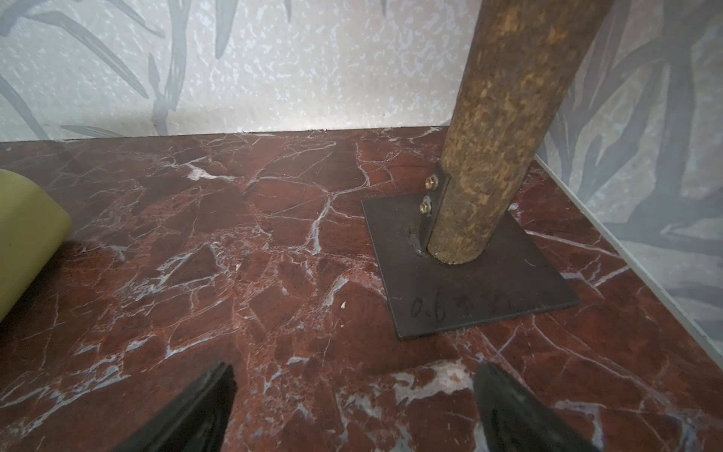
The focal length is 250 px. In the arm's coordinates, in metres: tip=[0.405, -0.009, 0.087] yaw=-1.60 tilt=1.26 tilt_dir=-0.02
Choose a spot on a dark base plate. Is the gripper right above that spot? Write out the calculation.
Dark base plate: at (469, 282)
Spot straight below the gripper: (360, 422)
Error right in the image ≈ 0.090 m
Error up in the image ≈ 0.088 m
Image right, in the arm's axes = (cos(yaw), sin(yaw)) = (cos(-1.60), sin(-1.60)) = (-0.029, -1.000)
Image up, in the arm's axes = (-sin(yaw), cos(yaw)) = (1.000, -0.029)
Move = error right × image right + error up × image up = 0.090 × (-0.029, -1.000) + 0.088 × (1.000, -0.029) = (0.085, -0.093) m
Goal = tip + move = (0.405, -0.009) + (0.085, -0.093) = (0.490, -0.102) m
Length of the move = √(0.085² + (-0.093)²) = 0.126 m
Lined up (within 0.02 m)? 0.126 ≥ 0.02, so no
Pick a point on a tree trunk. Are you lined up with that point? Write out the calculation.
Tree trunk: at (496, 136)
Spot straight below the gripper: (360, 422)
Error right in the image ≈ 0.078 m
Error up in the image ≈ 0.099 m
Image right, in the arm's axes = (cos(yaw), sin(yaw)) = (cos(-1.60), sin(-1.60)) = (-0.029, -1.000)
Image up, in the arm's axes = (-sin(yaw), cos(yaw)) = (1.000, -0.029)
Move = error right × image right + error up × image up = 0.078 × (-0.029, -1.000) + 0.099 × (1.000, -0.029) = (0.097, -0.081) m
Goal = tip + move = (0.405, -0.009) + (0.097, -0.081) = (0.502, -0.090) m
Length of the move = √(0.097² + (-0.081)²) = 0.126 m
Lined up (within 0.02 m)? 0.126 ≥ 0.02, so no
